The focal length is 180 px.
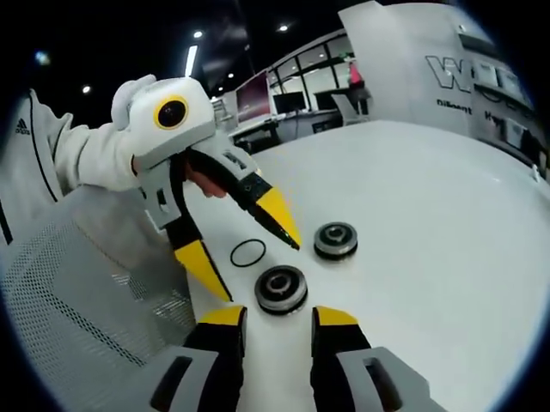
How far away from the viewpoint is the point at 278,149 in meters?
0.627

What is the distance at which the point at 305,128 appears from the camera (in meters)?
1.995

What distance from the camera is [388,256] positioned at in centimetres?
14.7

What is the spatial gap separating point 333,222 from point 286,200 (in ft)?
0.391

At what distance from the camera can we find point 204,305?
0.152m

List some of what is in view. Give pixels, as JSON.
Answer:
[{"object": "loose black rubber ring", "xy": [247, 252]}]

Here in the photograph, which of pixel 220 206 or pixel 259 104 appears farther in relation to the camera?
pixel 259 104

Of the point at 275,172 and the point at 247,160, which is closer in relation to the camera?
the point at 247,160

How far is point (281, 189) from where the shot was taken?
323 millimetres

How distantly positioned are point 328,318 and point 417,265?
111 millimetres

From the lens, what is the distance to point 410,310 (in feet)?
0.319

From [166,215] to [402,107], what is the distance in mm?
2363

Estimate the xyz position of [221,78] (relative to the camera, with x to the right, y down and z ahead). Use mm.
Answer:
(-278, -695, 673)

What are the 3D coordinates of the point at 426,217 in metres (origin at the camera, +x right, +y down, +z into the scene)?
(0.183, -0.001, 0.168)

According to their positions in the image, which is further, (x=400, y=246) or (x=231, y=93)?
(x=231, y=93)

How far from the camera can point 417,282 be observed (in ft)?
0.371

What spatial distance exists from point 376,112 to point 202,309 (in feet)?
8.434

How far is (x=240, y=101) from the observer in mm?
835
